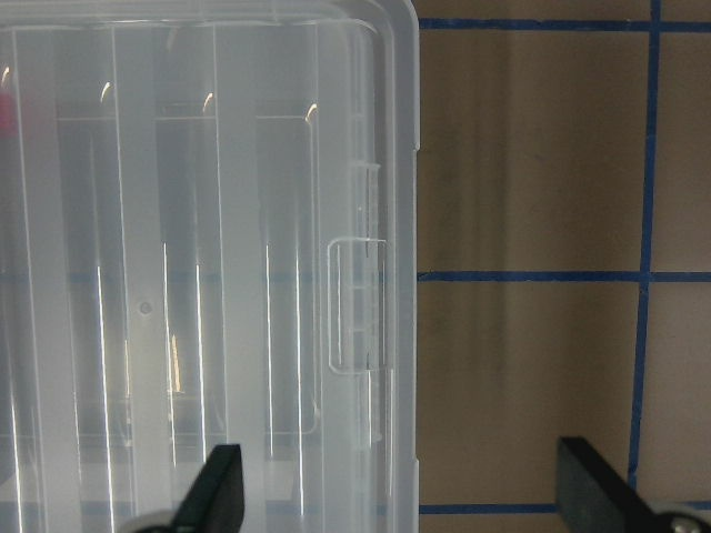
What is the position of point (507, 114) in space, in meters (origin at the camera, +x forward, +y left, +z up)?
(0.487, -0.141, 0.143)

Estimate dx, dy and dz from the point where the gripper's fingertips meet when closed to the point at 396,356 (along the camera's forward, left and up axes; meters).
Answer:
(0.169, -0.013, 0.000)

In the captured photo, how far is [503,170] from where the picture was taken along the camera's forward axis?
1.615ft

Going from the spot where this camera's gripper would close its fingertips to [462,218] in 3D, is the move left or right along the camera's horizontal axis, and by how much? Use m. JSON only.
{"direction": "right", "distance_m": 0.089}

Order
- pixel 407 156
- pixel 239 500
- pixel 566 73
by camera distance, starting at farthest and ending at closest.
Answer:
pixel 566 73, pixel 407 156, pixel 239 500

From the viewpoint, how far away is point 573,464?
0.13 meters

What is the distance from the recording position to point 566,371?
0.51 meters

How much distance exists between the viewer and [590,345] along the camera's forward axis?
1.671 feet

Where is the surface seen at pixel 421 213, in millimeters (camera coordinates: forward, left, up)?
(494, -61, 51)

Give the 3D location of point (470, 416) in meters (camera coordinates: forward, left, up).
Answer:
(0.514, -0.112, -0.150)

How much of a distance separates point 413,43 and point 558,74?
231mm

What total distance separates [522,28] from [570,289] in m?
0.25

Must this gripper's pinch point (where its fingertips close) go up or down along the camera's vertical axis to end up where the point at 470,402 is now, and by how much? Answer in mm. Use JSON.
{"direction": "down", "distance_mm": 77}

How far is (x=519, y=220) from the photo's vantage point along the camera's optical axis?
0.50 meters

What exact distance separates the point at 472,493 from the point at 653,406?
0.660ft

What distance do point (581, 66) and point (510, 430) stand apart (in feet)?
1.18

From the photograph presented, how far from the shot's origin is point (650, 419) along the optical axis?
1.696ft

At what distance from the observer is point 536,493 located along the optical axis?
1.714ft

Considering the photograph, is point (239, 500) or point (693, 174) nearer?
point (239, 500)

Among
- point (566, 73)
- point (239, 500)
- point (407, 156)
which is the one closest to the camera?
point (239, 500)

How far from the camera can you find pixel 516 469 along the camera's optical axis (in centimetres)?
52.0

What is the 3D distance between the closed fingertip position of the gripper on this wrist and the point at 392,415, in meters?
0.18

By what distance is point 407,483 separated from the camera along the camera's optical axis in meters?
0.34

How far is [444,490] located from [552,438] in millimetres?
120

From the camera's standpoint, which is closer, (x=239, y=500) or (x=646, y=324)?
(x=239, y=500)

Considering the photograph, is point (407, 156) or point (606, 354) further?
point (606, 354)

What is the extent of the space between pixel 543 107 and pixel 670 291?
0.720 ft
